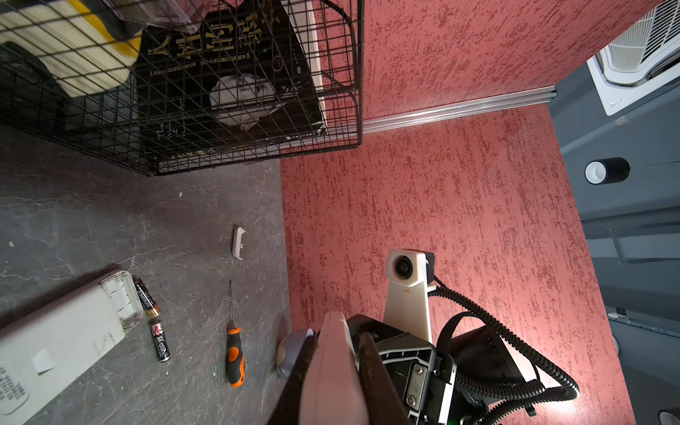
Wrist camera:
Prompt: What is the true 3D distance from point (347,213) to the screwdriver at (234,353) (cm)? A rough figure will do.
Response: Somewhere around 52 cm.

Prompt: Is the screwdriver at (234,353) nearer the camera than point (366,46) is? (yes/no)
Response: yes

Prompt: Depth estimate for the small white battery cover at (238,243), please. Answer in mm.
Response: Approximately 454 mm.

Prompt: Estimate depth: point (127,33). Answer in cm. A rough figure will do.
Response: The camera is 18 cm from point (127,33).

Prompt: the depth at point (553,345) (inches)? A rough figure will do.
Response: Roughly 28 in.

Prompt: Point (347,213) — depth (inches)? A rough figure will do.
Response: About 32 in from the camera.

